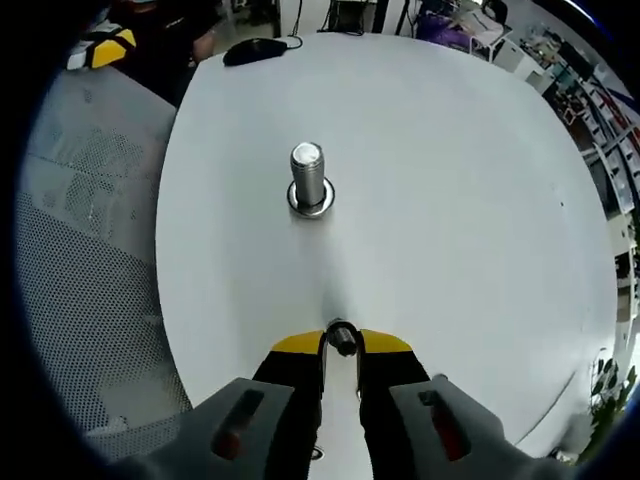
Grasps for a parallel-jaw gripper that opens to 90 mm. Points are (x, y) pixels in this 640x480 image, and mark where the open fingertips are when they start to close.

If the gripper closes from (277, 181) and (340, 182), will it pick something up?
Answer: Yes

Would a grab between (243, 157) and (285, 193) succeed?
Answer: No

